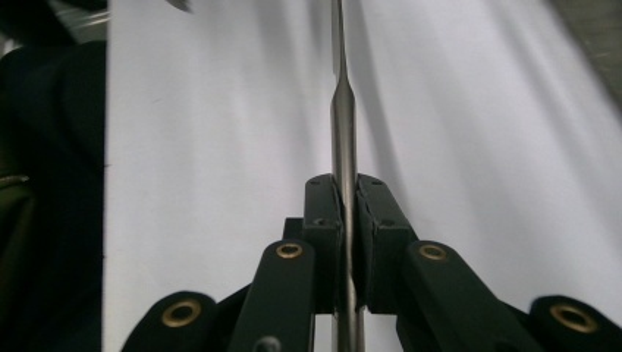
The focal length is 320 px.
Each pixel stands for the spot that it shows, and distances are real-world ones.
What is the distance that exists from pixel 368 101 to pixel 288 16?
8.0 centimetres

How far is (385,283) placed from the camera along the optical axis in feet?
0.247

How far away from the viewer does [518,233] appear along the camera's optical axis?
0.466 feet

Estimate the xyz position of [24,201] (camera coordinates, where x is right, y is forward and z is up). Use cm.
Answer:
(-20.9, 23.1, -1.9)

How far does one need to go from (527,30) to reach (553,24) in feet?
0.048

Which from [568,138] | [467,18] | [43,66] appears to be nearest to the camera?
[568,138]

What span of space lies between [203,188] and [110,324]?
75 mm

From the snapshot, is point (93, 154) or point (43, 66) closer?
point (93, 154)

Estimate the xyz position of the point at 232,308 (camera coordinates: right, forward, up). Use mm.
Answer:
(-15, 62, -26)

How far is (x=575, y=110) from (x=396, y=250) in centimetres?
15.0

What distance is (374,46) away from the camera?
18.5 cm

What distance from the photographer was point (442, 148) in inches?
6.28

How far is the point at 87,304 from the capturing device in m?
0.234

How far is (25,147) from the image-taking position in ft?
0.845

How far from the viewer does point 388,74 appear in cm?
17.8

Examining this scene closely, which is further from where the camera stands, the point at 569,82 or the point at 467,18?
the point at 467,18

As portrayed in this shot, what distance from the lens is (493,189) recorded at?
0.150 m

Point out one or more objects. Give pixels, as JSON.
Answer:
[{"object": "slim metal utensil", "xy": [345, 123]}]
